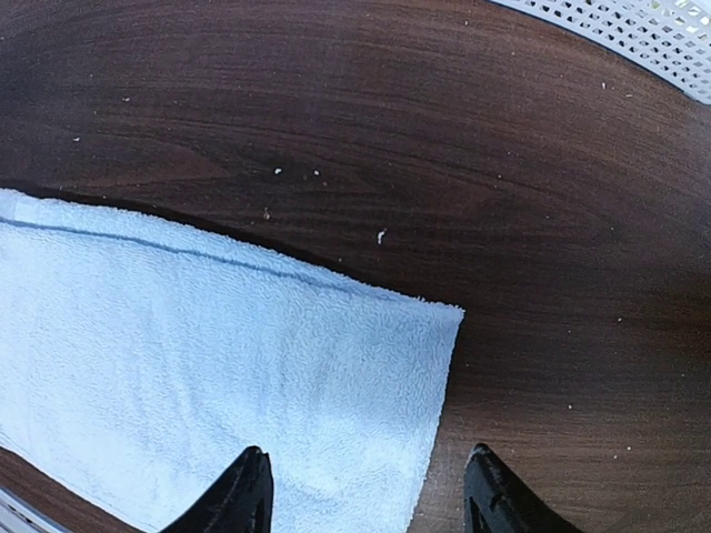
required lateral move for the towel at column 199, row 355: Left.
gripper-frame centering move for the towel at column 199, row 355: 8.4 cm to the left, then 2.6 cm down.
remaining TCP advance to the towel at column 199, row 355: 7.9 cm.
